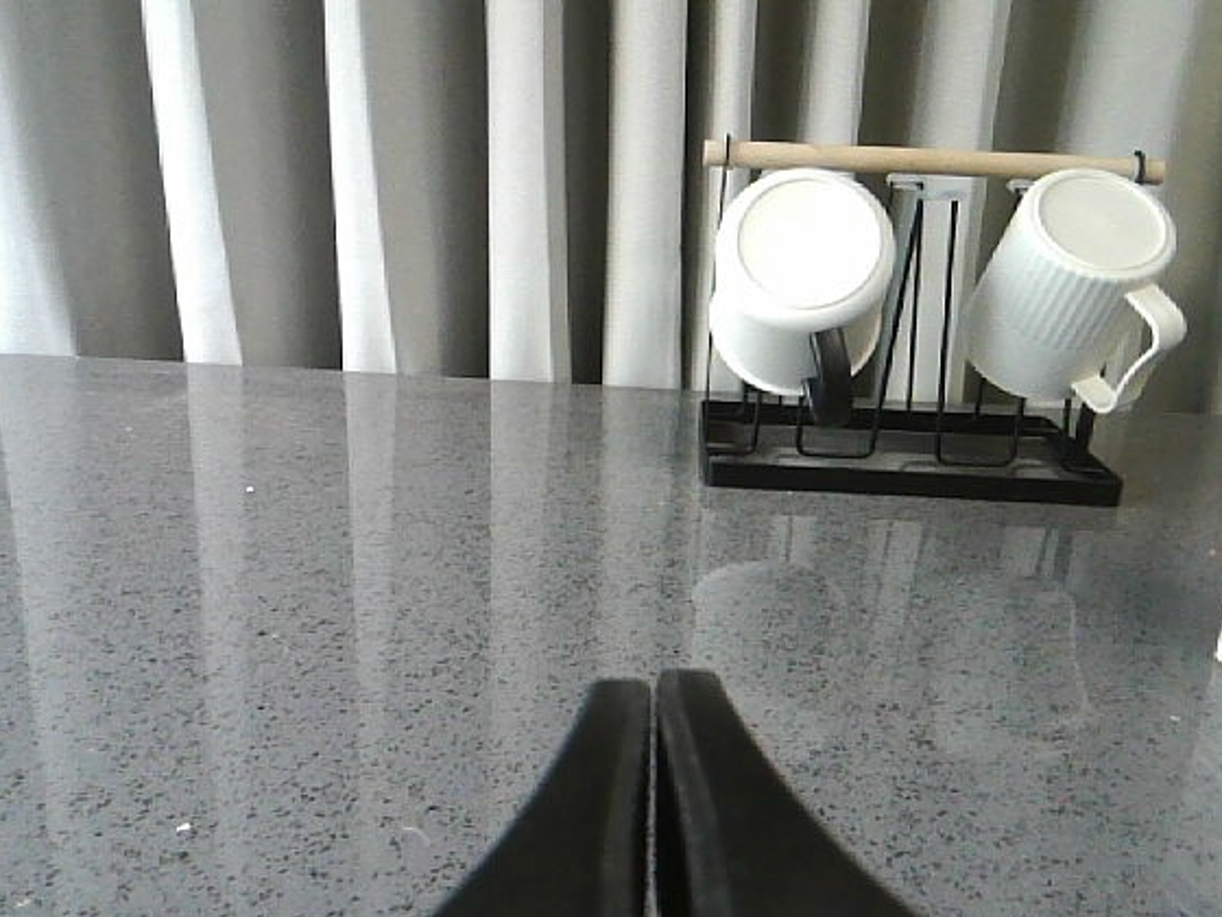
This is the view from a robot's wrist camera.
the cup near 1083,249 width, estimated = 9.8cm.
